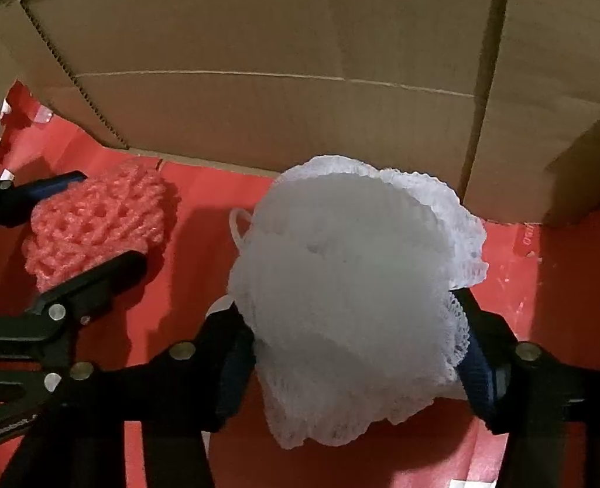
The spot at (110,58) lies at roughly 13.9 cm from the camera.
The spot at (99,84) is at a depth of 16.1 cm.
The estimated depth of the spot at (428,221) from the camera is 9.7 cm.
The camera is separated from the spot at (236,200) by 18.3 cm.
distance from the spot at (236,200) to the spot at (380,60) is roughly 10.8 cm
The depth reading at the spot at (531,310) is 12.9 cm.
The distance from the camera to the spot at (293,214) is 10.4 cm.
